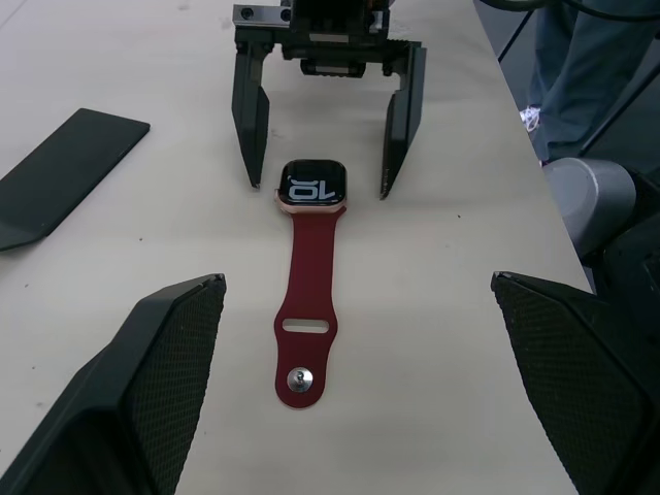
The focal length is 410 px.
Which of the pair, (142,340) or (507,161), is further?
(507,161)

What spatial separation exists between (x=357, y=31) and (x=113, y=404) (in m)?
0.190

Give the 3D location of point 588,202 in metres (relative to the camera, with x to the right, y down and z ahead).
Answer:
(0.213, -0.036, 0.326)

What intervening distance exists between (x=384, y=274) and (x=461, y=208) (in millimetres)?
57

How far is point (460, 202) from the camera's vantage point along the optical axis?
0.211 metres

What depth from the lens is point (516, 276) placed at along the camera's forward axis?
0.094 meters

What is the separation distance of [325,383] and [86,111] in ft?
0.833

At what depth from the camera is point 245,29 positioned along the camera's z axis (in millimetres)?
203

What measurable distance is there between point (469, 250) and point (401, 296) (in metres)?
0.043

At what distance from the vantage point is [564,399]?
0.075 metres

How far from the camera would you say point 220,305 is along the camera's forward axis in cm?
10.1

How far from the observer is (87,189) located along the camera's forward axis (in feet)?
0.780

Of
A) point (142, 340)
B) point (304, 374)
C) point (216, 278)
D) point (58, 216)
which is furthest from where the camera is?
point (58, 216)

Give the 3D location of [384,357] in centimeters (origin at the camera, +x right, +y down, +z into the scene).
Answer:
(2.3, 4.5, 16.7)

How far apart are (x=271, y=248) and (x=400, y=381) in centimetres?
9.0

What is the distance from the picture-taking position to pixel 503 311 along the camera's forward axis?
0.324 ft

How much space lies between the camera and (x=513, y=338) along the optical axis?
0.309 feet

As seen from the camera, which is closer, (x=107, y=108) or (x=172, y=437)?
(x=172, y=437)

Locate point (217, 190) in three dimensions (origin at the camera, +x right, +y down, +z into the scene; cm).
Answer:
(-6.3, -3.2, 23.0)

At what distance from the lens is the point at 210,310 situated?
0.093 m

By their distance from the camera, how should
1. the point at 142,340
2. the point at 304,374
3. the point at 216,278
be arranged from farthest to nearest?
the point at 304,374
the point at 216,278
the point at 142,340

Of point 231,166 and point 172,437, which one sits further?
point 231,166

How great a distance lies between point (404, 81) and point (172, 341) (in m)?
0.190
